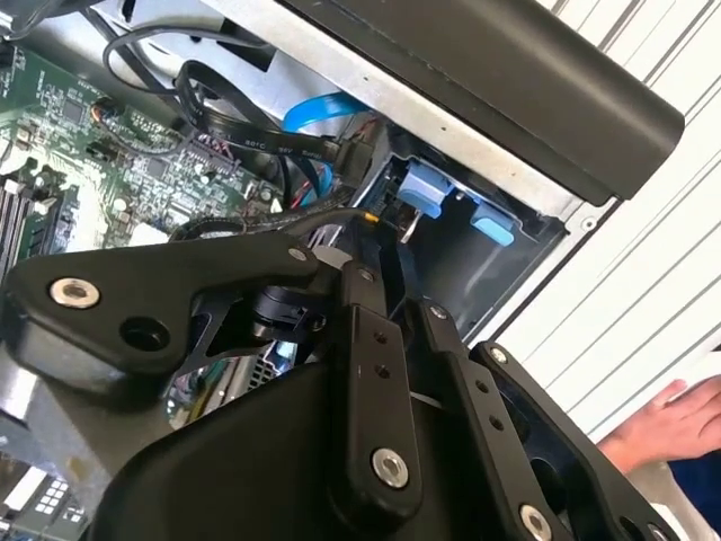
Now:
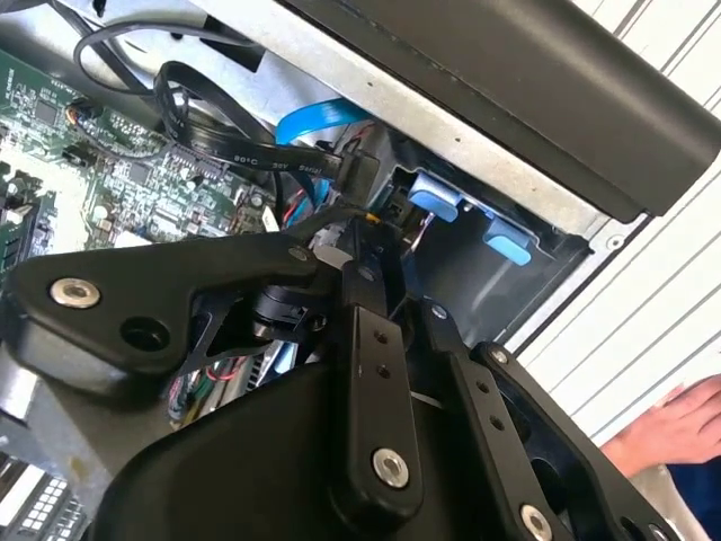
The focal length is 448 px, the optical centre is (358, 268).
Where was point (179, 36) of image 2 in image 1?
[198, 39]
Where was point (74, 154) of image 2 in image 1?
[97, 150]
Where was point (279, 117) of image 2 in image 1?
[287, 111]
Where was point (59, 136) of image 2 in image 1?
[83, 133]
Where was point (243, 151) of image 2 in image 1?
[253, 136]
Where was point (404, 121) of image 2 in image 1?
[396, 111]
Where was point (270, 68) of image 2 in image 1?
[280, 67]
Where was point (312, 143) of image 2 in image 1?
[316, 135]
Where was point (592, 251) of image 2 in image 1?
[568, 232]
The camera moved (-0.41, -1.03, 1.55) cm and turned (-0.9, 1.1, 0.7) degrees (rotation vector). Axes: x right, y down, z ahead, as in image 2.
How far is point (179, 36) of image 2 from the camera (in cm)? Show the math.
In image 1: (198, 39)
Lens distortion: small
Without the rotation = (198, 39) rotated by (0.9, -1.1, -0.7) degrees = (184, 30)
Shift in y = 30 - 36 = -6 px, too small to triangulate
Estimated depth ~ 17.4 cm
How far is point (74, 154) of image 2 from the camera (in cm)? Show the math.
In image 1: (97, 150)
Lens distortion: small
Without the rotation = (97, 150) rotated by (0.9, -1.1, -0.7) degrees = (83, 144)
Shift in y = 144 - 154 = -10 px
Pixels from centre = 144 - 268 = -124 px
Depth = (focal length * move down - pixels from centre * move ahead) / shift = (448 * (-1.03) - (-124) * 1.55) / (-10) = (-461.44 - (-192.2)) / (-10) = -269.24 / (-10) = 26.9 cm
